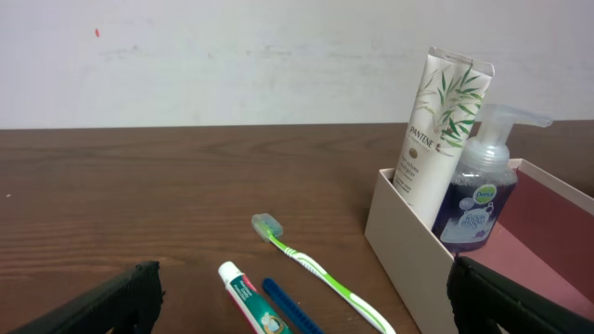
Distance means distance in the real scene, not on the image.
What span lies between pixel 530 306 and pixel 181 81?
0.585m

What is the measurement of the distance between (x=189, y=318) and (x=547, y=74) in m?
0.848

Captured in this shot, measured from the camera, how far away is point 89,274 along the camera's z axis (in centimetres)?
29.0

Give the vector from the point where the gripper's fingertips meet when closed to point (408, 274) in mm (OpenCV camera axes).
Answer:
(98, 60, 171)

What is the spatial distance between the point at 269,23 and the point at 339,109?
218 millimetres

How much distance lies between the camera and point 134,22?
49.0 centimetres

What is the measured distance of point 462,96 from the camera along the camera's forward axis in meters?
0.223

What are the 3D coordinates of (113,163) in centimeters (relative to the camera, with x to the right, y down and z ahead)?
(-28.9, -0.7, 46.5)

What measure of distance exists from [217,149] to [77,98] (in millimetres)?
275

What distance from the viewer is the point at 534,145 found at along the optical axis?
61.5cm

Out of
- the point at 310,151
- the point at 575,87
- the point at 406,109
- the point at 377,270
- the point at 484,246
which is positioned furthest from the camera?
the point at 575,87

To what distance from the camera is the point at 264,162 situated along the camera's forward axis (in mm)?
491

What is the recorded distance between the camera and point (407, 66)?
1.993 feet

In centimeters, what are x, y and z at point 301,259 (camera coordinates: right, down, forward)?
(0.1, 9.4, 31.1)

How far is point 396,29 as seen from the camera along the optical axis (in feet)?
1.856

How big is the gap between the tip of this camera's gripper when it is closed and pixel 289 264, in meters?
0.228

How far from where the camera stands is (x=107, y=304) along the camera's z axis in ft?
0.229

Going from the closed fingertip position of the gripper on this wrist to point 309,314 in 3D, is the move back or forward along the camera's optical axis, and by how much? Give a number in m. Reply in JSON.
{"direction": "forward", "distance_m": 0.171}

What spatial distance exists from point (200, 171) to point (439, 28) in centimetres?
51.7

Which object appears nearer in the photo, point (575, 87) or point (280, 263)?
point (280, 263)

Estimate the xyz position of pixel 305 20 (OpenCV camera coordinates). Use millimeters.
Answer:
(11, -261, 532)

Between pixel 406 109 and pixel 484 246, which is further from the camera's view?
pixel 406 109

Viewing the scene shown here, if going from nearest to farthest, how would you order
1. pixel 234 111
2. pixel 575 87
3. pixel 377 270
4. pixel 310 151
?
pixel 377 270, pixel 310 151, pixel 234 111, pixel 575 87

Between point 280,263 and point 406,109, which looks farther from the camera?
point 406,109

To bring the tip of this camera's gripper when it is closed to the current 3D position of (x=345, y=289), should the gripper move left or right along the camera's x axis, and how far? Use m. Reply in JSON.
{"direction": "right", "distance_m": 0.044}

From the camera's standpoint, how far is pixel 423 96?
0.260 m

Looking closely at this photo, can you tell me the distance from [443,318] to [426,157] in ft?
0.412
